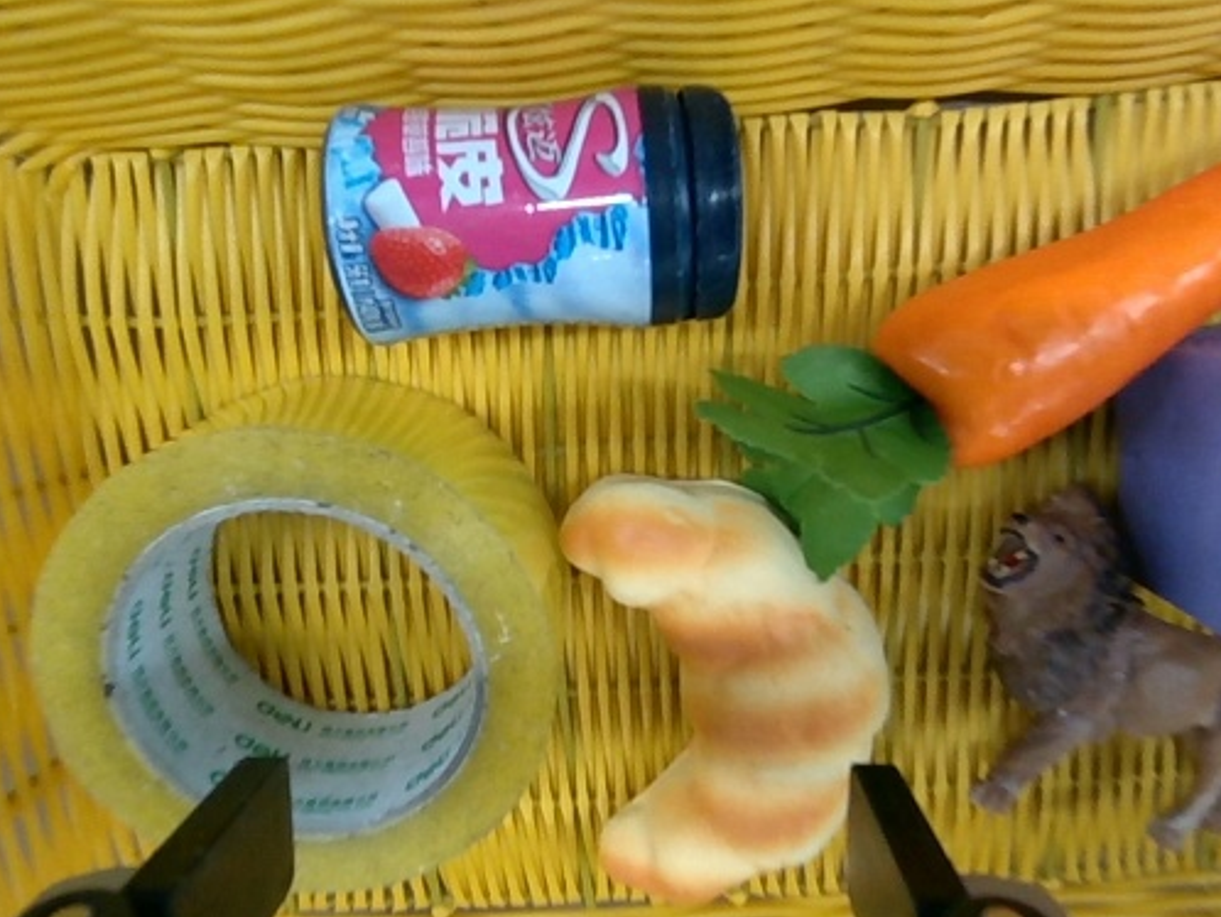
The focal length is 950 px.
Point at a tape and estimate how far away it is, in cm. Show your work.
Location: (153, 700)
Edges: (33, 635), (555, 635)
Size in the image = 555 - 33 = 522 px
Actual size ≈ 10.9 cm
Distance from the camera = focal length × actual size / size in the image = 950 × 10.9 / 522 = 19.8 cm
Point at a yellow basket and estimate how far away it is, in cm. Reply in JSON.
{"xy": [91, 94], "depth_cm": 19.1}
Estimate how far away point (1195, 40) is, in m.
0.200
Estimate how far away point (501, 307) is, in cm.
18.9
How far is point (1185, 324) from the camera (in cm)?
20.1
